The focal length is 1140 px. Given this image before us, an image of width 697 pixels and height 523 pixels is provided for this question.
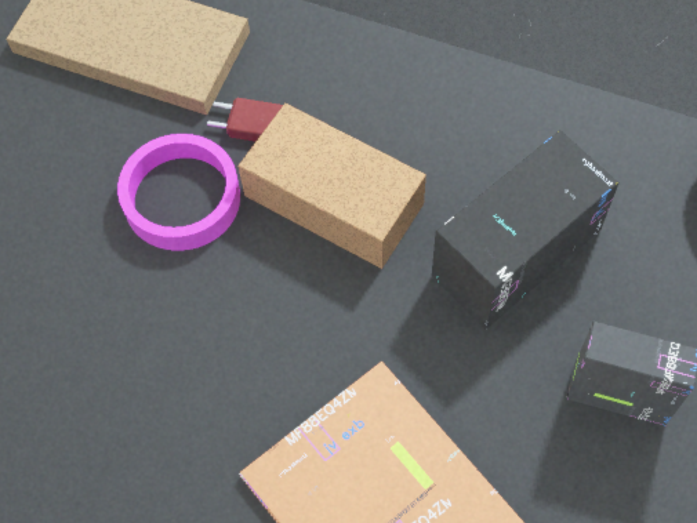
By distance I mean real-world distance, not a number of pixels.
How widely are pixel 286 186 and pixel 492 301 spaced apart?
0.181 meters

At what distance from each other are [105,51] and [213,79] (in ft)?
0.311

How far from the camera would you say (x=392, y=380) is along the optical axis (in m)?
0.847

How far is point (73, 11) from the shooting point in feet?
3.226

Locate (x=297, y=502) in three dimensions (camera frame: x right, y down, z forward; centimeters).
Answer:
(-3.6, 17.0, 81.0)

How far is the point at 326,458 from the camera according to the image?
82.3 centimetres

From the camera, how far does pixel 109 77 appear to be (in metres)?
0.965

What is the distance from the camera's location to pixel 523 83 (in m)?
0.967

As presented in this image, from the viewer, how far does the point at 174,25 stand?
3.199ft

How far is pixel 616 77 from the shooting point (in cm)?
174.7

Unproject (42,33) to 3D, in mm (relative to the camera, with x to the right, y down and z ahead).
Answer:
(-256, -191, 974)

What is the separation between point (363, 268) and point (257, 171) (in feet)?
0.366

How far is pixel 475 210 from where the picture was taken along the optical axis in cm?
82.6

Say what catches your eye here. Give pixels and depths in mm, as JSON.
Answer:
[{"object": "book", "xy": [388, 493], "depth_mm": 811}, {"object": "plug", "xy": [247, 117], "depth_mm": 941}]
